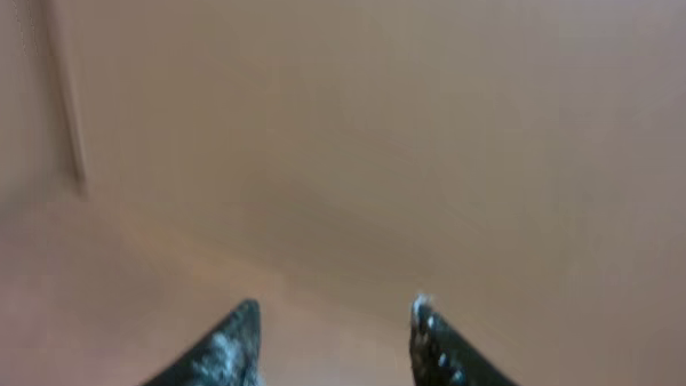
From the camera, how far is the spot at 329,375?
0.618 m

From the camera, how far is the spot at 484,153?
0.460 m

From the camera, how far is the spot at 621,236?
0.471 m

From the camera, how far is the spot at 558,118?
0.411 m

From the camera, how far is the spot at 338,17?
0.416 m

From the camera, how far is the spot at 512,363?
0.673 m

